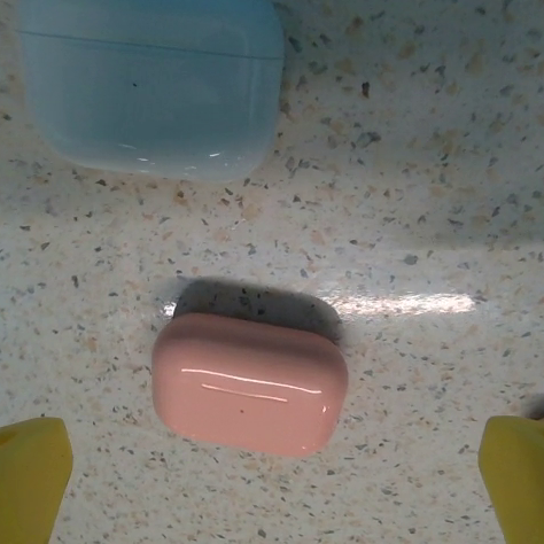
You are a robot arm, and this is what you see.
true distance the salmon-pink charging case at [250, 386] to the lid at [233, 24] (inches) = 3.6
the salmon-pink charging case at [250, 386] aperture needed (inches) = 1.6
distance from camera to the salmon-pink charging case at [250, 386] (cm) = 13.0
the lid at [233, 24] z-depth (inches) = 3.5
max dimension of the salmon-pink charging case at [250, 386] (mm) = 57
